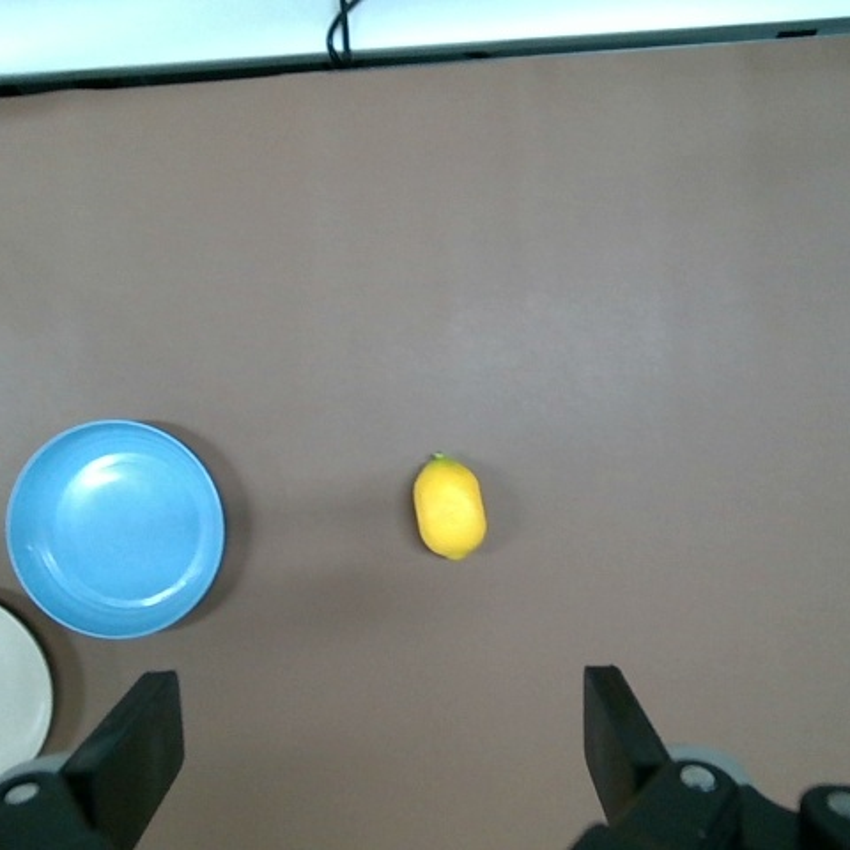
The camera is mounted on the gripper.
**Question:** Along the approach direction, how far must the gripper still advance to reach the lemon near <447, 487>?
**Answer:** Approx. 40.9cm

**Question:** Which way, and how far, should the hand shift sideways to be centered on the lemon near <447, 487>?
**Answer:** Right by 3.0cm

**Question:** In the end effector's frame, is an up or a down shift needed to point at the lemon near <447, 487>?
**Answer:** Down

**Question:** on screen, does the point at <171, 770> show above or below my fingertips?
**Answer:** Below

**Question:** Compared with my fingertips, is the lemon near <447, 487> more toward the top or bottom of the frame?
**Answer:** Top

